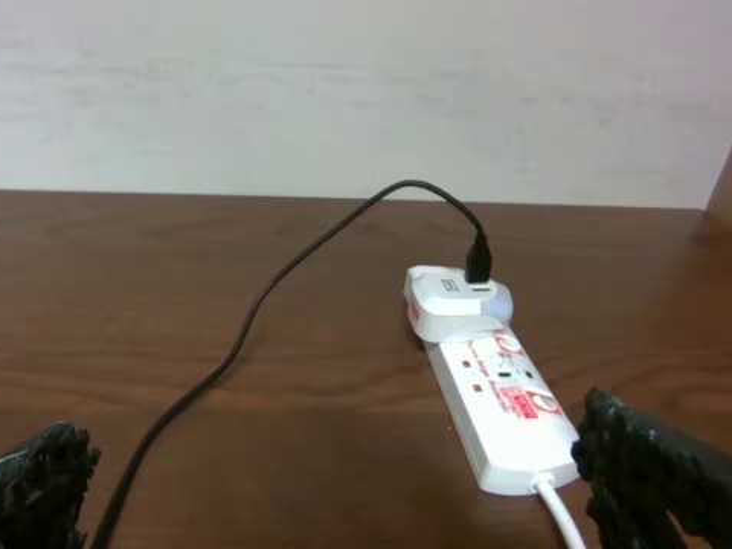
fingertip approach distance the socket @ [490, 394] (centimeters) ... 17.8
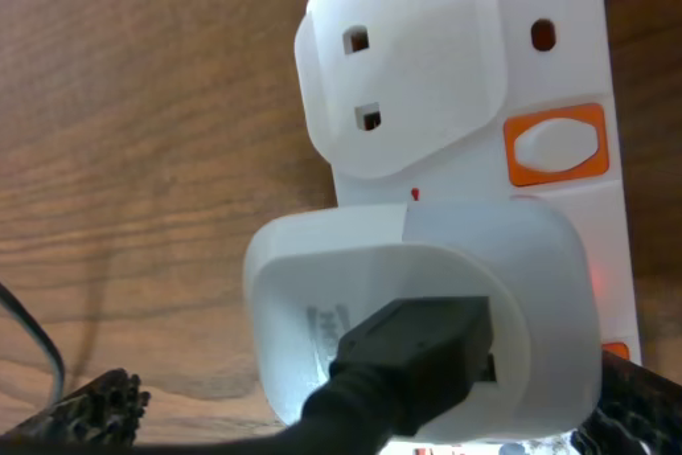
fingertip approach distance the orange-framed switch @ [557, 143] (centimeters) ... 2.3
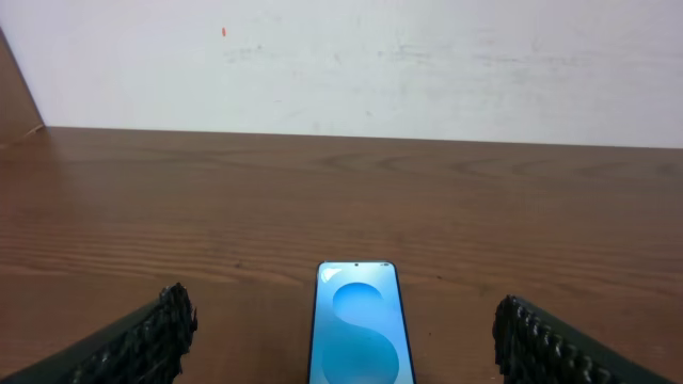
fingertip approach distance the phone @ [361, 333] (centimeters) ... 12.6
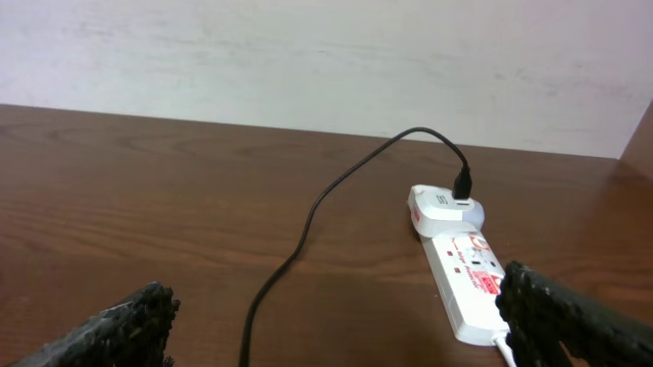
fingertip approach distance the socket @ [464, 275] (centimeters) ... 16.6
